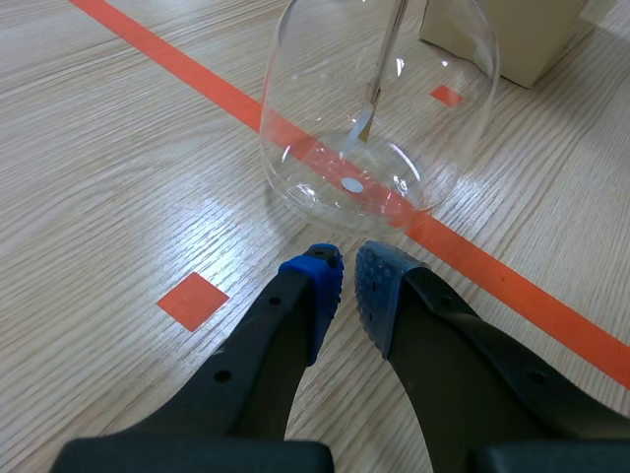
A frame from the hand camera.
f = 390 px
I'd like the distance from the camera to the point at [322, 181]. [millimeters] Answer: 199 mm.
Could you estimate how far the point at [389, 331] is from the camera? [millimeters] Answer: 109 mm.
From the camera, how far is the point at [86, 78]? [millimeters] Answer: 226 mm.
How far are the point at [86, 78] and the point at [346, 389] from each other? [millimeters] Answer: 228 mm.
